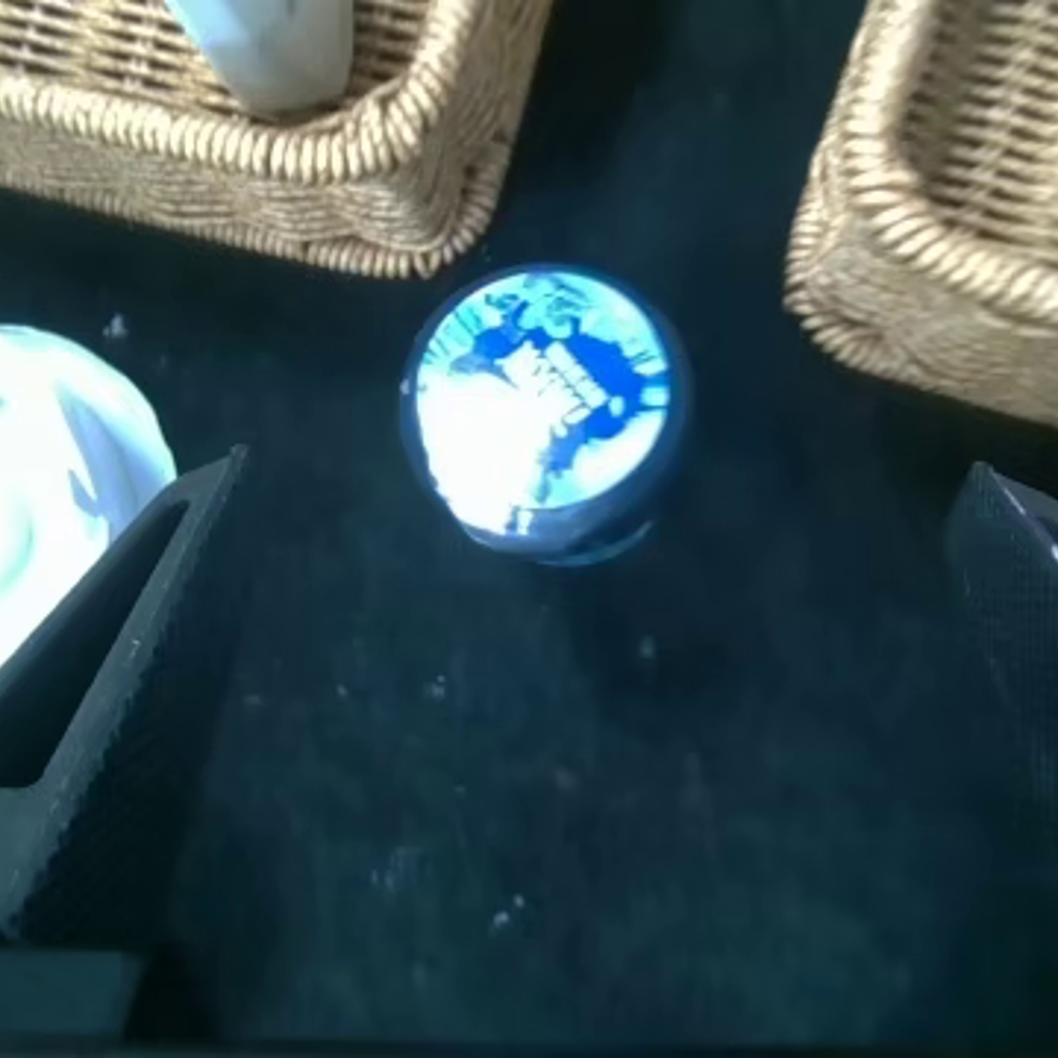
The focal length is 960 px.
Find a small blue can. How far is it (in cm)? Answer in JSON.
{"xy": [548, 409], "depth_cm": 14.8}
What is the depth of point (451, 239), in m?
0.230
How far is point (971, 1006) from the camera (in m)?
0.213
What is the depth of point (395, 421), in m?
0.235
